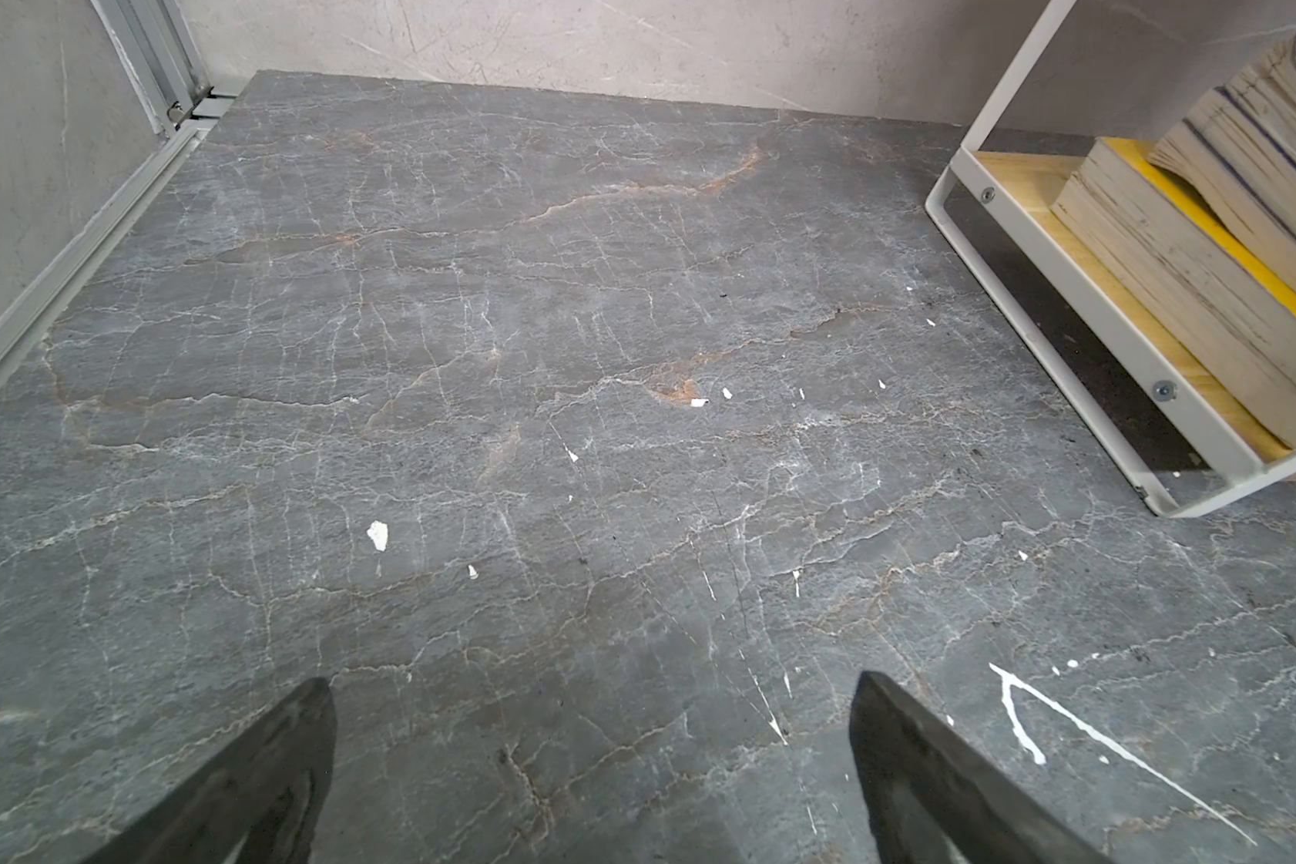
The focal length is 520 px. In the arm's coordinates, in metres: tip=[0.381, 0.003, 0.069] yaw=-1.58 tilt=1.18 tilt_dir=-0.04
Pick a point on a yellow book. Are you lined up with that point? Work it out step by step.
Yellow book: pixel (1137, 216)
Where the gripper would land, going straight down: (578, 775)
Error right in the image ≈ 0.236 m
Error up in the image ≈ 0.179 m
Image right, in the arm's axes = (cos(yaw), sin(yaw)) = (cos(-1.58), sin(-1.58)) = (-0.009, -1.000)
Image up, in the arm's axes = (-sin(yaw), cos(yaw)) = (1.000, -0.009)
Move = error right × image right + error up × image up = 0.236 × (-0.009, -1.000) + 0.179 × (1.000, -0.009) = (0.177, -0.238) m
Goal = tip + move = (0.381, 0.003) + (0.177, -0.238) = (0.558, -0.235) m
Length of the move = √(0.177² + (-0.238)²) = 0.297 m
Lined up (within 0.02 m)? 0.297 ≥ 0.02, so no
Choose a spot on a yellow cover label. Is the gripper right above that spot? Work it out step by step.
Yellow cover label: pixel (1132, 151)
Where the gripper would land, going straight down: (578, 775)
Error right in the image ≈ 0.246 m
Error up in the image ≈ 0.210 m
Image right, in the arm's axes = (cos(yaw), sin(yaw)) = (cos(-1.58), sin(-1.58)) = (-0.009, -1.000)
Image up, in the arm's axes = (-sin(yaw), cos(yaw)) = (1.000, -0.009)
Move = error right × image right + error up × image up = 0.246 × (-0.009, -1.000) + 0.210 × (1.000, -0.009) = (0.208, -0.248) m
Goal = tip + move = (0.381, 0.003) + (0.208, -0.248) = (0.589, -0.245) m
Length of the move = √(0.208² + (-0.248)²) = 0.324 m
Lined up (within 0.02 m)? 0.324 ≥ 0.02, so no
